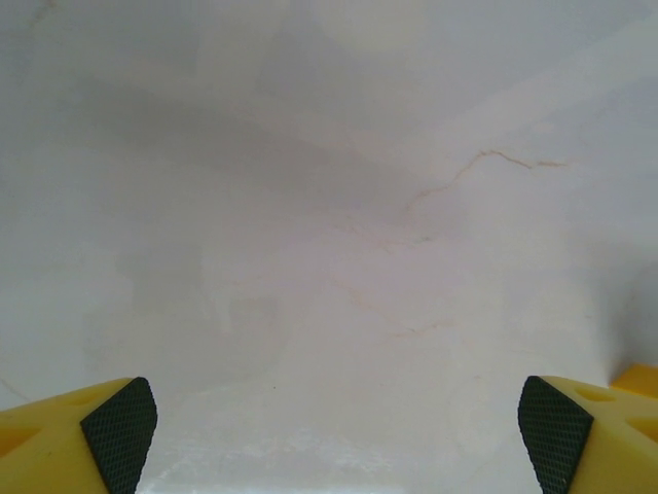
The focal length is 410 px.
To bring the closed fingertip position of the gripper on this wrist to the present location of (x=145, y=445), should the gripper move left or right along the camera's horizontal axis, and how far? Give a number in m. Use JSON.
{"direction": "left", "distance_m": 0.044}

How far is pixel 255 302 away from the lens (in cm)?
18.2

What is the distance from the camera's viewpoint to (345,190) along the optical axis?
20.1 centimetres

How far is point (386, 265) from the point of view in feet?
0.681

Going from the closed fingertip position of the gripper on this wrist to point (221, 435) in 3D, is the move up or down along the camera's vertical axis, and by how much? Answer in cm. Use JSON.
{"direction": "down", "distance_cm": 4.7}

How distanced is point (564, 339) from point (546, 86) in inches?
6.34

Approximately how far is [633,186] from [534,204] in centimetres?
10.0

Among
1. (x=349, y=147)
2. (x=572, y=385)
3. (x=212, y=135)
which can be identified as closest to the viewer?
(x=572, y=385)

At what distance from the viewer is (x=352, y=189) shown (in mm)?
202

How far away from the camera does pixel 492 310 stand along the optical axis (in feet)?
0.765

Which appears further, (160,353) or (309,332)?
(309,332)

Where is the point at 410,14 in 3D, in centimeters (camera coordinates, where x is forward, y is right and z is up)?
(21.9, 4.4, 12.6)

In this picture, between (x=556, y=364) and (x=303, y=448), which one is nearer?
(x=303, y=448)

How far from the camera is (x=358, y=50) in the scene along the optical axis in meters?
0.206

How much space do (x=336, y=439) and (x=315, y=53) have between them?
18.8 cm

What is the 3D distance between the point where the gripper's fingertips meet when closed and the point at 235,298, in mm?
96

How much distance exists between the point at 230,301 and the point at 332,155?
8.4 centimetres

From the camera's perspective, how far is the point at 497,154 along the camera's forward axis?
9.37 inches

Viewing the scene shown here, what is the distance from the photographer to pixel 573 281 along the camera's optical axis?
259 millimetres

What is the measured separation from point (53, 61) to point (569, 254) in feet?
0.958

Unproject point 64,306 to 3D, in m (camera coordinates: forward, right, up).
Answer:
(0.155, -0.103, -0.023)

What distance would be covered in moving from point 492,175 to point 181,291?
18.2 cm

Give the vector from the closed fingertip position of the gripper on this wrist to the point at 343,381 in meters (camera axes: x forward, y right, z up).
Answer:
(0.103, 0.005, -0.031)

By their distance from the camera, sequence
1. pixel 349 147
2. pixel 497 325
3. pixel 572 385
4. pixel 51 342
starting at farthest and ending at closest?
pixel 497 325
pixel 349 147
pixel 51 342
pixel 572 385

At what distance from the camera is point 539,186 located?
250 millimetres

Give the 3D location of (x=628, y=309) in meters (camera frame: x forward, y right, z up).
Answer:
(0.279, 0.209, -0.044)

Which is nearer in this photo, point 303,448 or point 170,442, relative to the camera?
point 170,442
